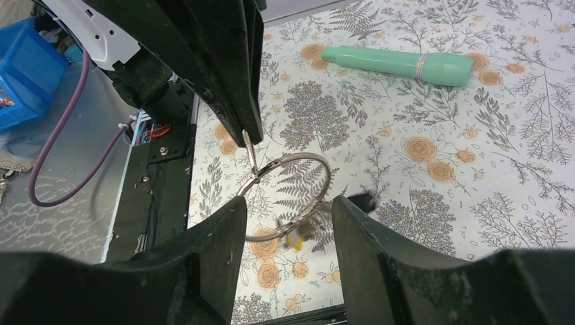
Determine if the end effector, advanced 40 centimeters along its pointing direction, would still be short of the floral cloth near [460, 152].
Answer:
No
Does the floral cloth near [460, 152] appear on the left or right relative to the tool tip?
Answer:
right
